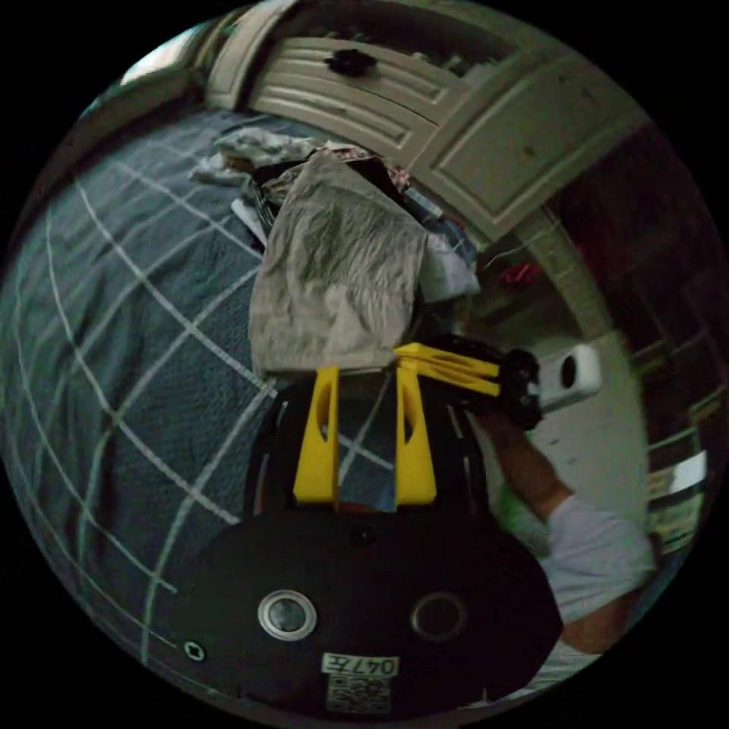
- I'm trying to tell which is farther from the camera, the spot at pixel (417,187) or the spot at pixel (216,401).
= spot at pixel (417,187)
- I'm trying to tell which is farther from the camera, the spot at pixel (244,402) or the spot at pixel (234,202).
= spot at pixel (234,202)
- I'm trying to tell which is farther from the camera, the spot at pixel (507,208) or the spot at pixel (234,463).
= spot at pixel (507,208)
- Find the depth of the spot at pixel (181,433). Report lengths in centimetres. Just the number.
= 23.7
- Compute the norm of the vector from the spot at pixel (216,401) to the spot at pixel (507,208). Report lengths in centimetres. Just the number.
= 125.2
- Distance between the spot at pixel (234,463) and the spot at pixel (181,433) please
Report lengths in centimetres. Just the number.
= 9.5
